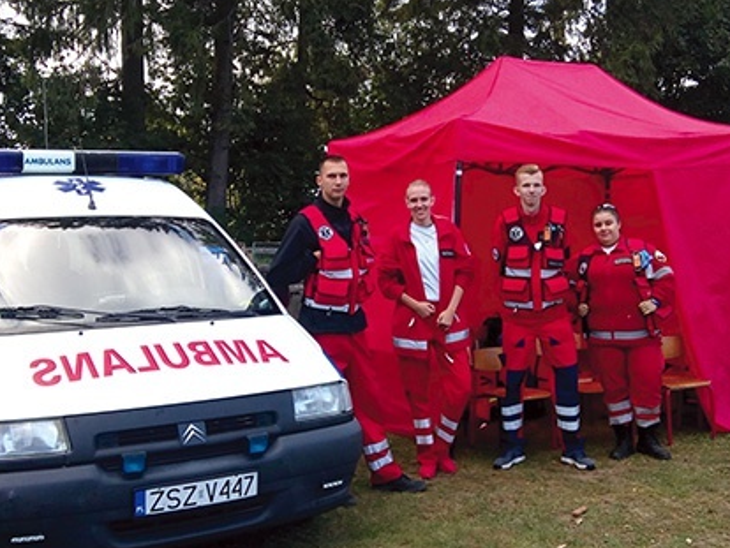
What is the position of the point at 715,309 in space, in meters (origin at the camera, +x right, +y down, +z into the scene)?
(2.67, 0.27, 6.75)

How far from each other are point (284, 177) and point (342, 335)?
13734mm

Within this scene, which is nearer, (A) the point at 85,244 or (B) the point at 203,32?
(A) the point at 85,244

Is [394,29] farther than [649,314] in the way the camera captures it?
Yes

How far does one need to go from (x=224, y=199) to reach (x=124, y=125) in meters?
2.29

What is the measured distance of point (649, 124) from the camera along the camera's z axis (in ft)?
23.0

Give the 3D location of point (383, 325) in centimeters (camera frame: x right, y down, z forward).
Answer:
(15, 40, 700)

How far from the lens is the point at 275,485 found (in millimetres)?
3977

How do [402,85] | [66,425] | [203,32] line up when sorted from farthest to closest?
[402,85], [203,32], [66,425]

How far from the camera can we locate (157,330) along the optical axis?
4.26 m

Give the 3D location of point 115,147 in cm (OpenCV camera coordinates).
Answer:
(-448, -228, 1601)

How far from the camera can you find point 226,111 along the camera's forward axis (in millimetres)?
16105

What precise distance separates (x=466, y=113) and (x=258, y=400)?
3.36 metres

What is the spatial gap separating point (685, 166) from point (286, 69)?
11709 millimetres

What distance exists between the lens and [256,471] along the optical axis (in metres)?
3.91

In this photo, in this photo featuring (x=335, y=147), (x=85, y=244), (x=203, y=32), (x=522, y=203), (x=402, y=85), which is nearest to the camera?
(x=85, y=244)

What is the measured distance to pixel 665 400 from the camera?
6.61 metres

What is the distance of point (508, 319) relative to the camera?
19.1ft

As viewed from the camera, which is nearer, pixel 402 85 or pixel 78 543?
pixel 78 543

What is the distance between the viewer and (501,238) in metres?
5.87

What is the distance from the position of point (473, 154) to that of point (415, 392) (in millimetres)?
1692

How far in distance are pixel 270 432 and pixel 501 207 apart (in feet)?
17.5

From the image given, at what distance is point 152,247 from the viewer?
4858 millimetres
